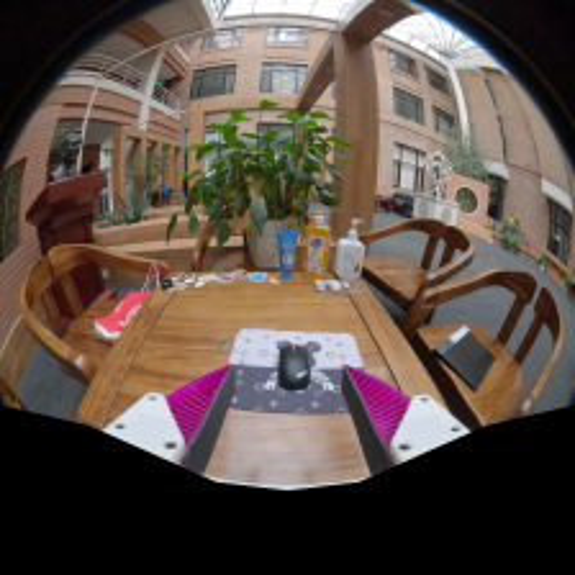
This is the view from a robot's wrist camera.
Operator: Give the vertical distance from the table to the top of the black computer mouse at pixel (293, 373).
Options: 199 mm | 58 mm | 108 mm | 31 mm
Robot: 31 mm
